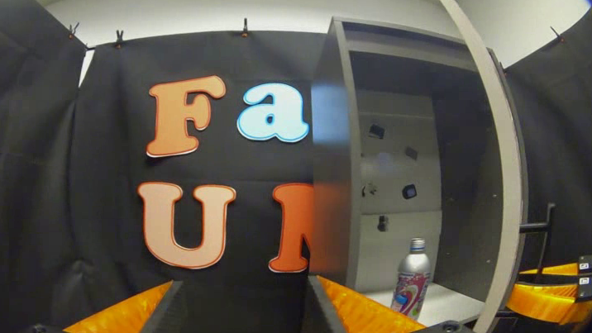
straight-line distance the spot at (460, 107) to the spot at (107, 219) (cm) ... 114.2
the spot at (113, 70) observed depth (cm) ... 80.0
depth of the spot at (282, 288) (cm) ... 71.5
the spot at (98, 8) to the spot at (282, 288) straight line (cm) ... 260.6
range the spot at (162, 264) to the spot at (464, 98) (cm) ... 102.6
